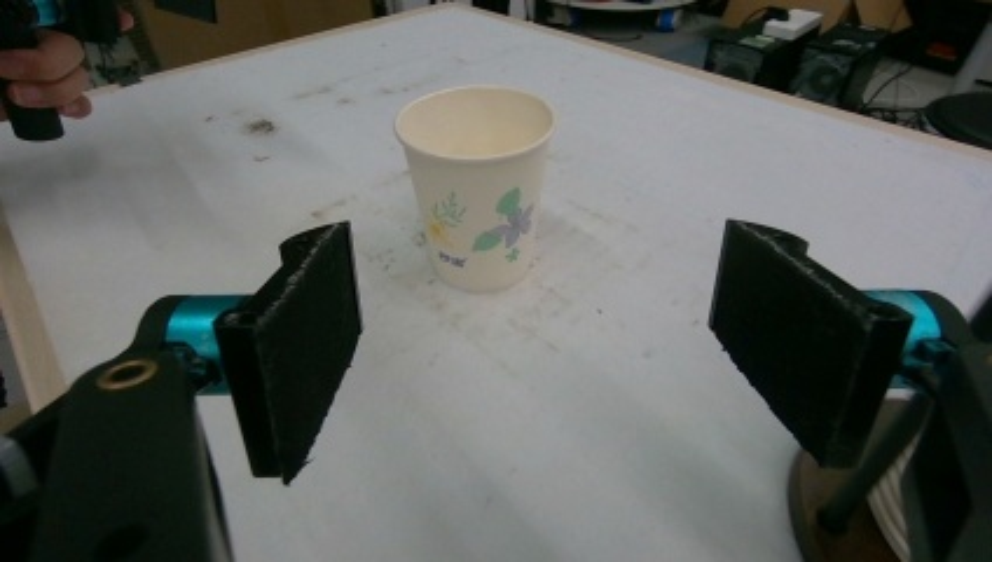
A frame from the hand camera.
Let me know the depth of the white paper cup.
252 millimeters

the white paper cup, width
55 millimeters

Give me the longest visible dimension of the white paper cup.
99 millimeters

